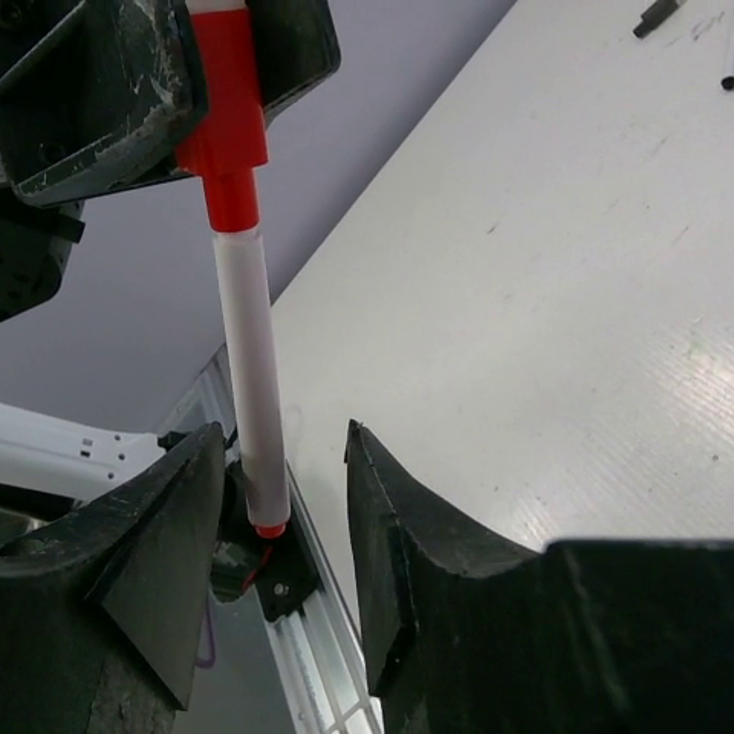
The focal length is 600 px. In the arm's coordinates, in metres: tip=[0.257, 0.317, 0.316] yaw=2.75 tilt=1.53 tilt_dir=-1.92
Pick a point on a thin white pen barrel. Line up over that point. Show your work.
Thin white pen barrel: at (239, 253)
Where the gripper would land: (711, 634)
Gap right in the image ≈ 0.037 m, after correcting for the viewing angle (in raw pixels, the point is left of the landing spot)
Gap up in the image ≈ 0.005 m
Image right, in the arm's axes = (cos(yaw), sin(yaw)) = (cos(2.75), sin(2.75)) = (-0.924, 0.382)
Image up, in the arm's axes = (-sin(yaw), cos(yaw)) = (-0.382, -0.924)
Move = gap right · image right + gap up · image up = 0.037 · (-0.924, 0.382) + 0.005 · (-0.382, -0.924) = (-0.036, 0.010) m
New position = tip + move = (0.257, 0.317) + (-0.036, 0.010) = (0.221, 0.327) m
Distance to move = √((-0.036)² + 0.010²) = 0.037 m
Lined up before the move (within 0.02 m)? 0.037 ≥ 0.02, so no
